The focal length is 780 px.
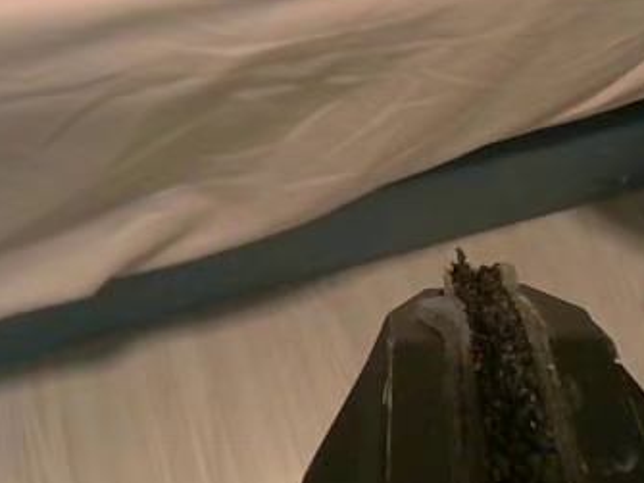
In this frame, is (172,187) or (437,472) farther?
(172,187)

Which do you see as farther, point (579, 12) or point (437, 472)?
point (579, 12)

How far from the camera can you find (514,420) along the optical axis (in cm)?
6.9

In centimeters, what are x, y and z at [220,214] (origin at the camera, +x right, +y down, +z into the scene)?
(-6.1, -1.6, 47.8)

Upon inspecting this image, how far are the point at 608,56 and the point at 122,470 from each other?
0.518 meters

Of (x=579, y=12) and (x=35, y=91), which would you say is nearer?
(x=35, y=91)

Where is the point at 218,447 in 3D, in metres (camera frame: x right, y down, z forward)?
(-0.091, 0.182, 0.692)

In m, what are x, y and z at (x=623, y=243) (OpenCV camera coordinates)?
(0.339, 0.002, 0.837)

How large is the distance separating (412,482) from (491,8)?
386mm

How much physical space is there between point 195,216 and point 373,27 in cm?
15.8

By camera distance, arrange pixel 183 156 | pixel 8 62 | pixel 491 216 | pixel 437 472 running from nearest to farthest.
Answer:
pixel 437 472
pixel 8 62
pixel 183 156
pixel 491 216

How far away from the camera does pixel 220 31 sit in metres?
0.367

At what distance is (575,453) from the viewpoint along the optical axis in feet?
0.210

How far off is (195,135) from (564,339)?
1.157ft

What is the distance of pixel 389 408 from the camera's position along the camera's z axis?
0.073 m

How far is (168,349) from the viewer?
2.383 feet

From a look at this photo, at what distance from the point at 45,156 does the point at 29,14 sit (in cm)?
7.5

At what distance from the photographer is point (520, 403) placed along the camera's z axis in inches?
2.76

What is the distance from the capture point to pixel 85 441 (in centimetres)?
69.1

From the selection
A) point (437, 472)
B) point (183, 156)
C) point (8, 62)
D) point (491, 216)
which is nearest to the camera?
point (437, 472)

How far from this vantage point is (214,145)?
1.388ft

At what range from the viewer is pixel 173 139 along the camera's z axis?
1.337 feet

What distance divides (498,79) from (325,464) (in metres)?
0.427
